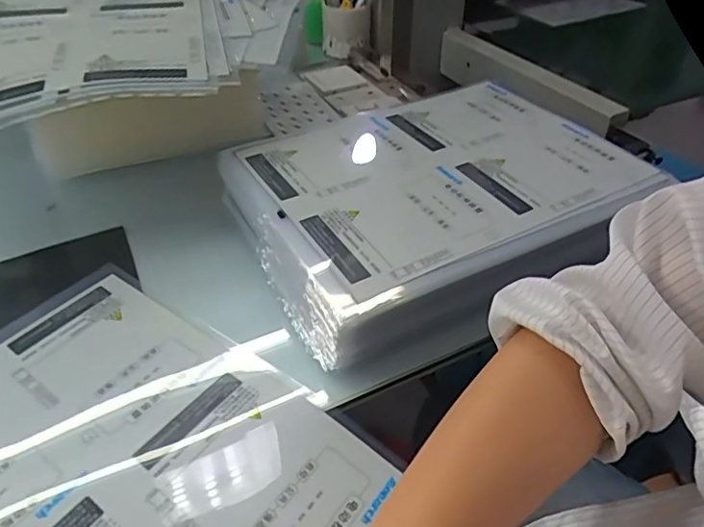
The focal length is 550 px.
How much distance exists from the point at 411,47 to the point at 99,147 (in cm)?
52.9

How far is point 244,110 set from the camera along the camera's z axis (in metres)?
0.729

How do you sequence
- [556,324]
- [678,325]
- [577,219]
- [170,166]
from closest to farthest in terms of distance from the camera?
1. [678,325]
2. [556,324]
3. [577,219]
4. [170,166]

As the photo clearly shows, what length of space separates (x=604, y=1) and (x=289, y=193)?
1.230 m

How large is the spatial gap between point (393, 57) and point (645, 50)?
82.1 centimetres

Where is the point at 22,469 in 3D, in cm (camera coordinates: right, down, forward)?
(-24.6, 15.4, 41.1)

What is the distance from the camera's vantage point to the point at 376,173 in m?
0.574

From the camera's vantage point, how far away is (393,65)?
914 mm

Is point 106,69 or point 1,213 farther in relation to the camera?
point 1,213

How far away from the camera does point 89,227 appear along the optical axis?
79.1 centimetres

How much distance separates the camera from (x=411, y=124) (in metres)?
0.666

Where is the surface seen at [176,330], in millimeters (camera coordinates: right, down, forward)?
(-171, 65, 537)

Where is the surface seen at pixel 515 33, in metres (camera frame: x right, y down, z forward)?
(0.391, -0.553, 1.320)

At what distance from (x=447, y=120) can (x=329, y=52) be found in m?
0.477

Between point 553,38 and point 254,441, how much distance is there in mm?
1285

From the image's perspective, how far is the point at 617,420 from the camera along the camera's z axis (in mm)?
278

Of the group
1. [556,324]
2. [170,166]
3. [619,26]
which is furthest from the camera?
[619,26]

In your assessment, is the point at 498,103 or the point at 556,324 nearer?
the point at 556,324

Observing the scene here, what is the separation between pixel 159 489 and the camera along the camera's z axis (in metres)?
0.398

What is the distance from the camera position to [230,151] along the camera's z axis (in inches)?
24.64

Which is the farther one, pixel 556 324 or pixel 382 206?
pixel 382 206

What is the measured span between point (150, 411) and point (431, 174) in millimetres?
349

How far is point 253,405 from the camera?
45.1cm
